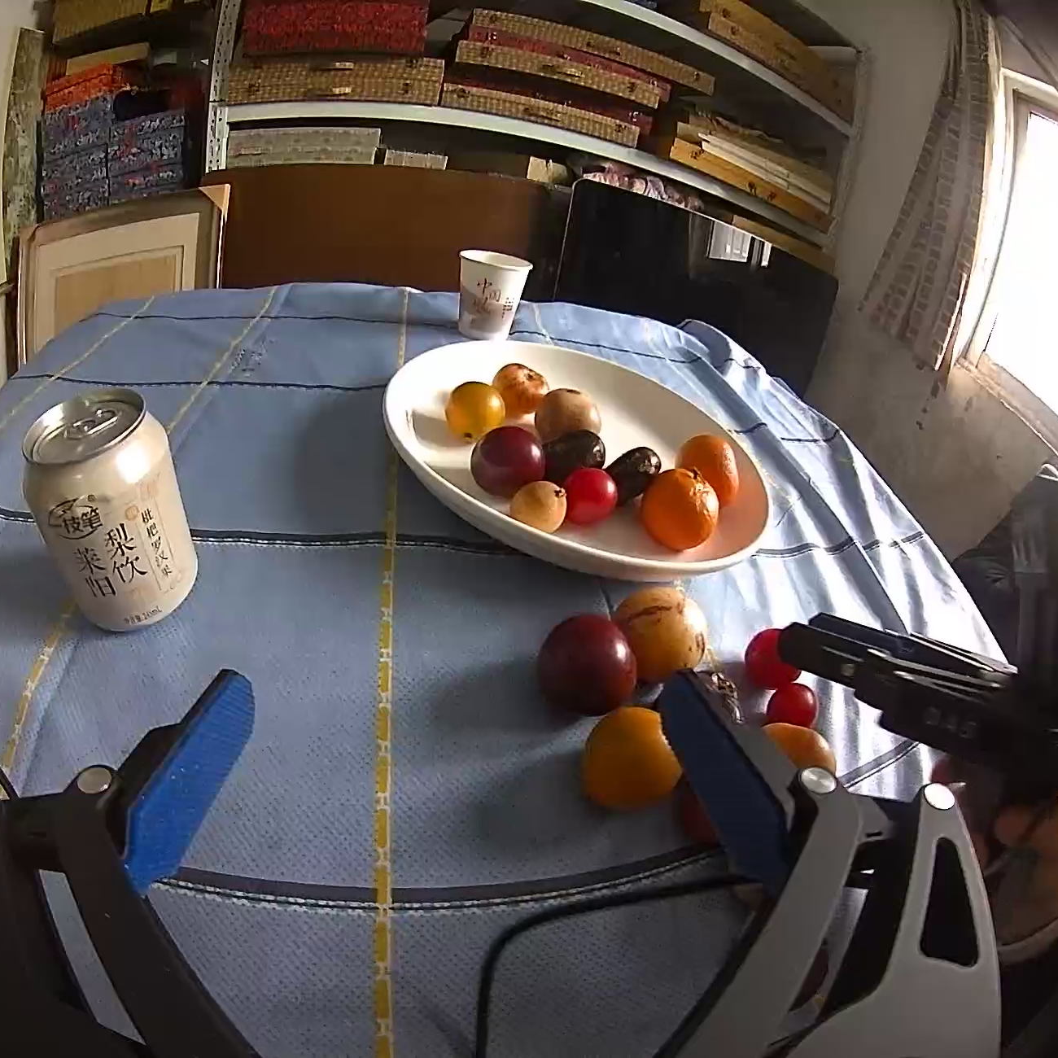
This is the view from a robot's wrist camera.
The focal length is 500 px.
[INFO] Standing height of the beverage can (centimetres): 8.8
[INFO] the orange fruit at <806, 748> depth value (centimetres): 14.3
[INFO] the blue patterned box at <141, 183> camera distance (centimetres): 90.4
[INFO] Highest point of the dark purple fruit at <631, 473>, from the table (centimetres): 4.3
